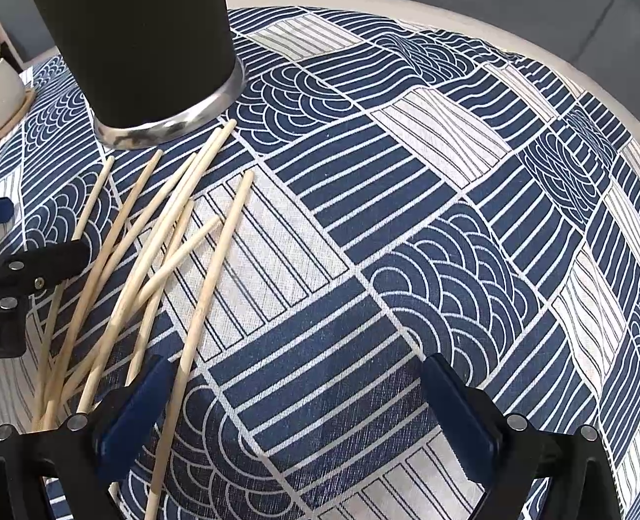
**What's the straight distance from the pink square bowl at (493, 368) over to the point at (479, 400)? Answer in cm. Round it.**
Not in frame

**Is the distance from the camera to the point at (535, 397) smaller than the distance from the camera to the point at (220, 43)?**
Yes

